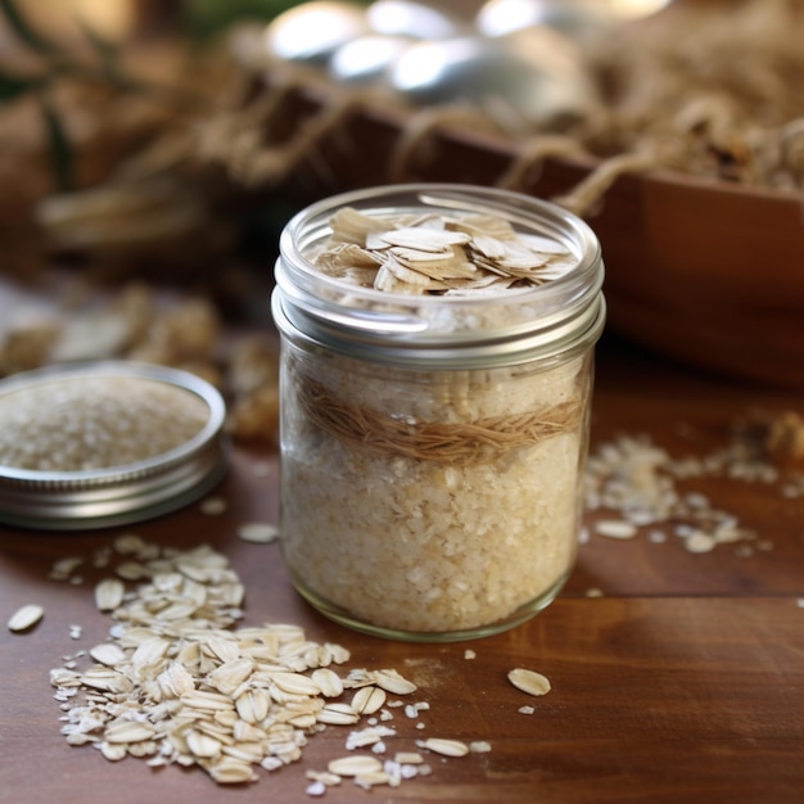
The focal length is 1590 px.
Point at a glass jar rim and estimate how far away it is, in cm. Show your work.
Position in the image: (438, 312)
Edge pixels: (276, 284), (600, 284)
Span in the image = 600 − 276 = 324 px
Physical span ≈ 7.4 cm
Distance = focal length × physical span / span in the image = 1590 × 7.4 / 324 = 36.3 cm
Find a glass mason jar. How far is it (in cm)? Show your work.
Position in the image: (434, 423)
Edge pixels: (419, 638), (454, 188)
Span in the image = √((454 − 419)² + (638 − 188)²) = 451 px
Physical span ≈ 10.5 cm
Distance = focal length × physical span / span in the image = 1590 × 10.5 / 451 = 37.0 cm
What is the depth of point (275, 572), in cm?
41.8
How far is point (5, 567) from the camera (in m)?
0.41
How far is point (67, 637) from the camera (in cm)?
38.8
